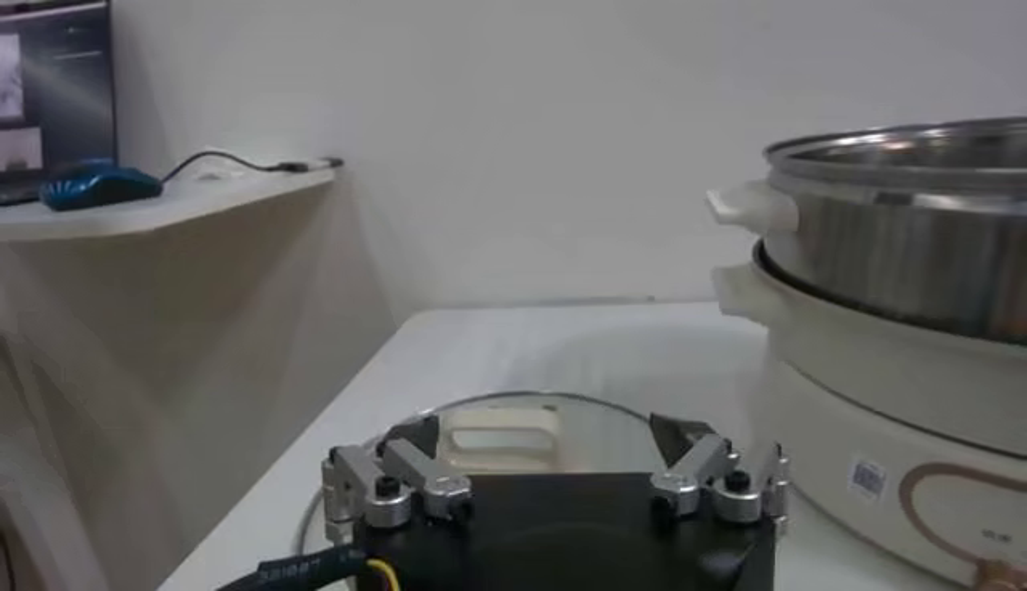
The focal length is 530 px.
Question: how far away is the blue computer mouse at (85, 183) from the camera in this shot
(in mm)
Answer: 470

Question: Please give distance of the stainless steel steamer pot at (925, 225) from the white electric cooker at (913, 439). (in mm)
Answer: 112

